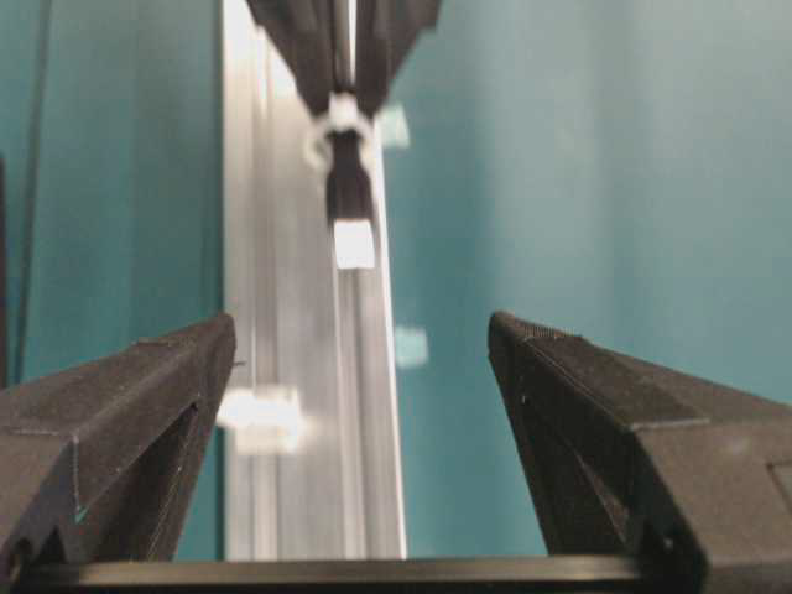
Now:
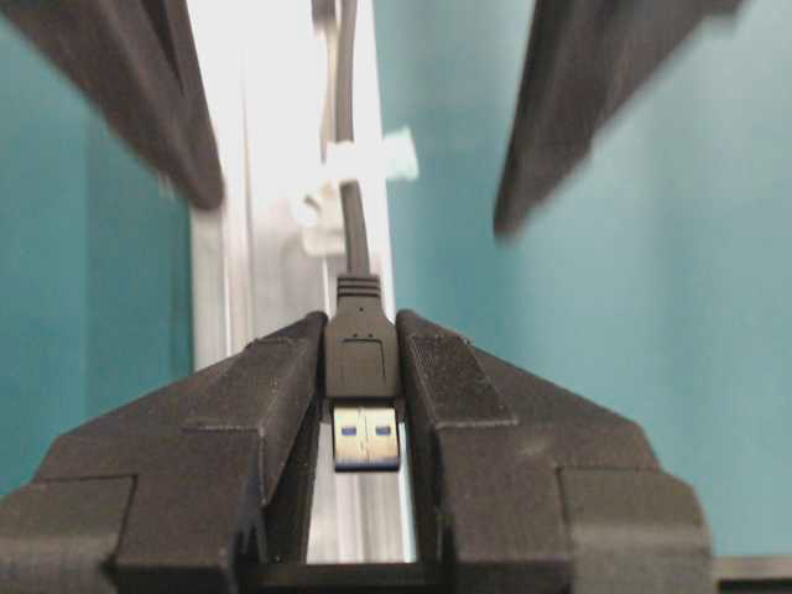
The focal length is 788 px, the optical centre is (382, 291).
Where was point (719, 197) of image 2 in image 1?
[662, 165]
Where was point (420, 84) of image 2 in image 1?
[414, 71]
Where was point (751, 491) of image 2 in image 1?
hidden
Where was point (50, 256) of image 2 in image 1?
[101, 205]
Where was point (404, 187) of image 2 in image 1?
[396, 155]
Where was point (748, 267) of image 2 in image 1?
[685, 221]
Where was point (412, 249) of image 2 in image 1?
[406, 203]
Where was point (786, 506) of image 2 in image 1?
hidden
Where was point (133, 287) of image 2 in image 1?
[170, 231]
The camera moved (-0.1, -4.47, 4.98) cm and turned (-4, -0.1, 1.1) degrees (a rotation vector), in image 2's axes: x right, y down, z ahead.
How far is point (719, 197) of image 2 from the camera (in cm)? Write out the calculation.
In image 1: (662, 165)
Lens distortion: small
Without the rotation = (662, 165) rotated by (4, 0.1, -1.1) degrees = (664, 102)
Parallax in y = 102 − 197 = -95 px
Pixels from centre = 102 − 291 = -189 px
Depth = (focal length × move down − pixels from centre × move ahead) / parallax = (788 × (-4.47) − (-189) × 4.98) / (-95) = (-3522.36 − (-941.22)) / (-95) = -2581.14 / (-95) = 27.2 cm
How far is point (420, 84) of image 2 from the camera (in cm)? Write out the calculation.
In image 1: (414, 71)
Lens distortion: small
Without the rotation = (414, 71) rotated by (4, 0.1, -1.1) degrees = (411, 10)
Parallax in y = 10 − 84 = -74 px
Pixels from centre = 10 − 291 = -281 px
Depth = (focal length × move down − pixels from centre × move ahead) / parallax = (788 × (-4.47) − (-281) × 4.98) / (-74) = (-3522.36 − (-1399.38)) / (-74) = -2122.98 / (-74) = 28.7 cm
